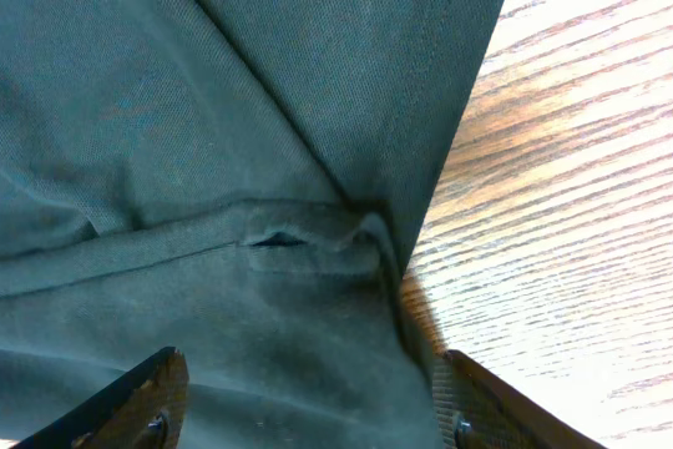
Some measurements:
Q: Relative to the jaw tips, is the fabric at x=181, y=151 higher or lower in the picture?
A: Higher
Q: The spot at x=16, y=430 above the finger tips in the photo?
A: No
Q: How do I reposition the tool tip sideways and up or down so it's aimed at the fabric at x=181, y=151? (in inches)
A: Left 1.9 inches / up 1.3 inches
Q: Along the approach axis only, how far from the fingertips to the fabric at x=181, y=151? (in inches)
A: Roughly 3.1 inches
